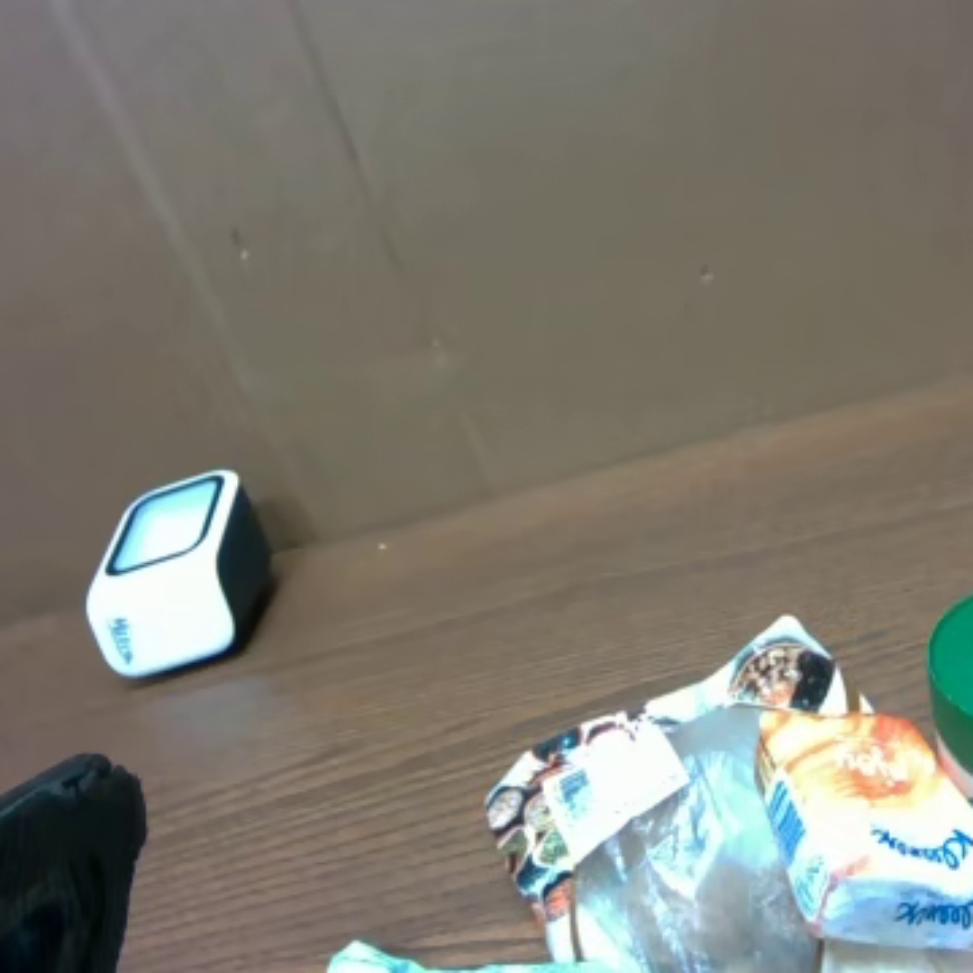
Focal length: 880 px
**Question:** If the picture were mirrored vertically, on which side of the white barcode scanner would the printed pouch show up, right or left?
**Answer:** right

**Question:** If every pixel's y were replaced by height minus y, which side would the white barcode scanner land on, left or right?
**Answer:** left

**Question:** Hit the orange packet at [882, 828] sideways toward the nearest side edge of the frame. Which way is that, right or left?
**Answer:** right

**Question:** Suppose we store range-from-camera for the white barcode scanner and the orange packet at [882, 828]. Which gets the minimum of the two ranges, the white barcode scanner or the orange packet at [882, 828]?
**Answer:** the orange packet

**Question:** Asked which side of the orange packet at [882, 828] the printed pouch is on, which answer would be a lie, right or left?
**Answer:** right

